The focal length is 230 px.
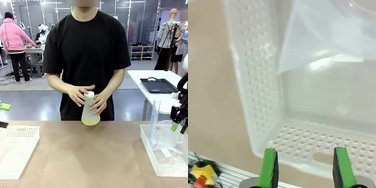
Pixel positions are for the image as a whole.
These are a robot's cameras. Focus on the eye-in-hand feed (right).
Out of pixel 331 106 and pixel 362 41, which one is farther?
pixel 331 106

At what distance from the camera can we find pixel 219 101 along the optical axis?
410 mm

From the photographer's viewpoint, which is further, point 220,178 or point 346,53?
point 220,178

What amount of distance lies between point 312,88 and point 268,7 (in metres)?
0.123

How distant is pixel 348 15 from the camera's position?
0.801 ft

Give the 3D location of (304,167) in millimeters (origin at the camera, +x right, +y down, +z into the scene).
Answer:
(28, 95, 288)

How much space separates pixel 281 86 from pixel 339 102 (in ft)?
0.281

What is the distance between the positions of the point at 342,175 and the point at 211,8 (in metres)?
0.290

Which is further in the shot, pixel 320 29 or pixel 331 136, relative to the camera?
pixel 331 136

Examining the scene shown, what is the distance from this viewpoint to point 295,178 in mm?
432

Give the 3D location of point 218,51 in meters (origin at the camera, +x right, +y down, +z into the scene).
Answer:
(-0.099, -0.066, 0.350)

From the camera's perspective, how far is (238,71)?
24.7 cm

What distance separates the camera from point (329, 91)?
306mm

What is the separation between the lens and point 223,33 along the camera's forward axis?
330 millimetres

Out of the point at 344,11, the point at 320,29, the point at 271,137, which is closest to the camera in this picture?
the point at 344,11

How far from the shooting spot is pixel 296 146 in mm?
314

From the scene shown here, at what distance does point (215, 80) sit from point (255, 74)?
0.463 ft

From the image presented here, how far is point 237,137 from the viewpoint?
440 millimetres

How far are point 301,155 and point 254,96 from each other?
10.0 cm

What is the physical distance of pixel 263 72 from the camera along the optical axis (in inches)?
11.31

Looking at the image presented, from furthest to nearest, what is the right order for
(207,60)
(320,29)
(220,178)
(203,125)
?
(220,178) → (203,125) → (207,60) → (320,29)

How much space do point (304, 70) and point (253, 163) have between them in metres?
0.252

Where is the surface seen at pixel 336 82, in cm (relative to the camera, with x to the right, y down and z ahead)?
(7.0, -1.5, 29.5)
